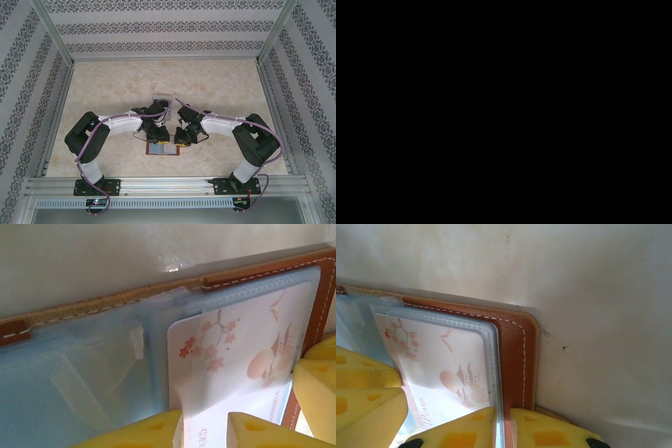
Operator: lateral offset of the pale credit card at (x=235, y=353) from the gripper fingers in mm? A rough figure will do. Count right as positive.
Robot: +9
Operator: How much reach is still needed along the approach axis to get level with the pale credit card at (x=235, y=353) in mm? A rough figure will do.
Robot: 12
